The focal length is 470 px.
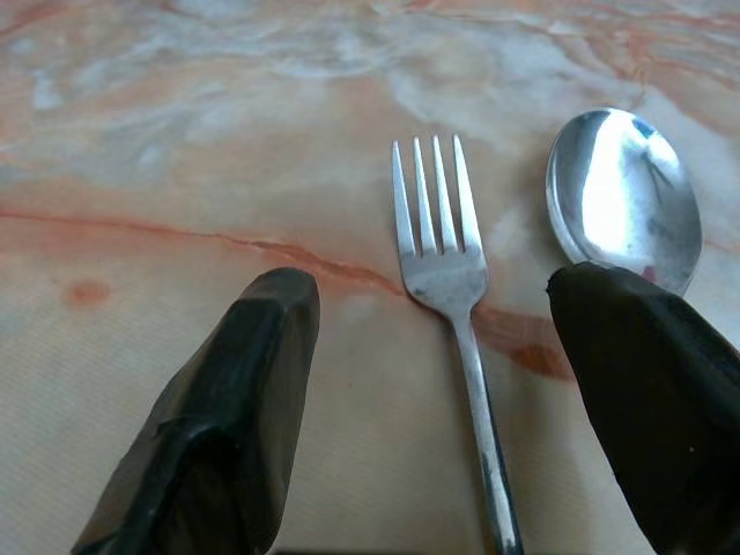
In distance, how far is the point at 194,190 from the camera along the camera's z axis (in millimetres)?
152

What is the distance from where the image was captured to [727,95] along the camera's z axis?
0.555 feet

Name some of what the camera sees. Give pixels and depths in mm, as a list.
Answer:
- silver spoon (624, 191): 118 mm
- silver fork (444, 261): 129 mm

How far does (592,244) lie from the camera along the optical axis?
117 mm

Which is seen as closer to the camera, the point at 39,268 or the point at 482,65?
the point at 39,268

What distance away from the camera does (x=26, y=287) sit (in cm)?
13.3

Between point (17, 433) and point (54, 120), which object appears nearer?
point (17, 433)

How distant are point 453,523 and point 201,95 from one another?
0.172 metres

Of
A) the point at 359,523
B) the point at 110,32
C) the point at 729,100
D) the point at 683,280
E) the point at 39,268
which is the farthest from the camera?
the point at 110,32

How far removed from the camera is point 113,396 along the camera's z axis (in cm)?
11.3

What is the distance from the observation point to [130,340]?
12.2 centimetres

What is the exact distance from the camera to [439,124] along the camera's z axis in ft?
0.541

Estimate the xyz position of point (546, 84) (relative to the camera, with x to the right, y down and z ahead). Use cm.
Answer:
(6.8, -7.3, 17.6)

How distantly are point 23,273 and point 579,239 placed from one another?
0.158 metres

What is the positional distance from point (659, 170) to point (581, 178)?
1.9 cm

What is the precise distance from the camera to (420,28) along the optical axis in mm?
202

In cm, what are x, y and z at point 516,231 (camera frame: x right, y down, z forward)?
(4.3, -1.3, 13.6)

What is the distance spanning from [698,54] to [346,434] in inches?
7.96
